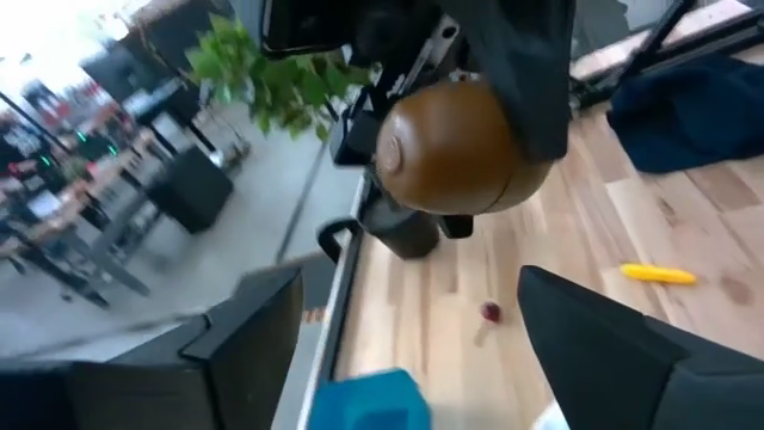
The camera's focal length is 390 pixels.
will need to grip the kiwi near column 460, row 142, how wide is it
Report lengths in centimetres.
5 cm.
How far into the scene is the kiwi near column 460, row 142, counting from the camera, in centimetres?
12 cm.
